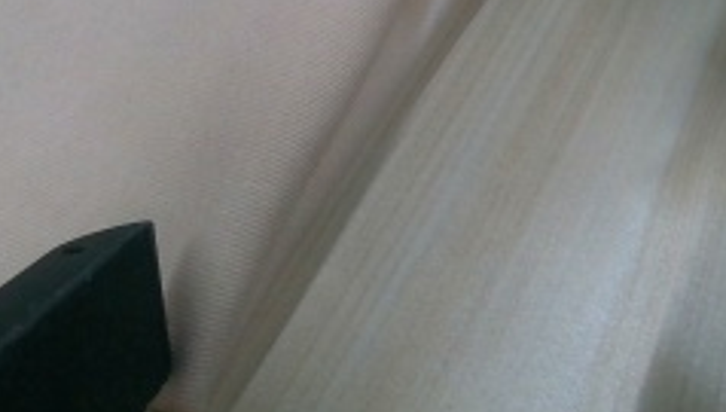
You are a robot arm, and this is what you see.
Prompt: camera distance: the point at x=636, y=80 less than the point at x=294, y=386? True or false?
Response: false

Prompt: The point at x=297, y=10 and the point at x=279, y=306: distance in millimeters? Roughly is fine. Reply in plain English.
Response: Around 49 mm, point to point.

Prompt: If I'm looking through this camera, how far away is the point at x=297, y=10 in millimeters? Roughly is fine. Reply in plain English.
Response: I'd say 112 mm.

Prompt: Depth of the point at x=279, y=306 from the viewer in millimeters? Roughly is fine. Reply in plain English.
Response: Roughly 107 mm from the viewpoint.

